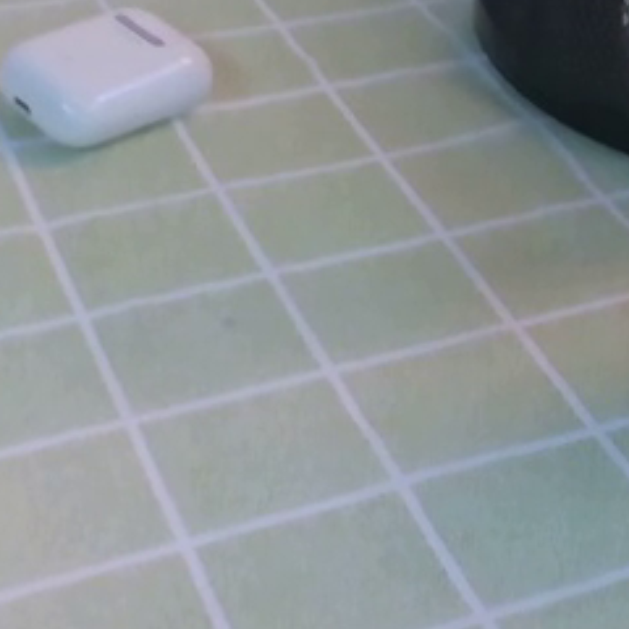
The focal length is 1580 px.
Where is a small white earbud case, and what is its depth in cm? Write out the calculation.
Pixel: (111, 74)
Endpoints: (20, 108), (192, 44)
Size in the image = sqrt((192 - 20)^2 + (108 - 44)^2) = 184 px
Real size ≈ 5.2 cm
Distance from the camera = focal length * real size / size in the image = 1580 * 5.2 / 184 = 44.7 cm
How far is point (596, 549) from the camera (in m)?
0.329
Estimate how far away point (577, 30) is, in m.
0.451
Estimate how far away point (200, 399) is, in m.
0.362
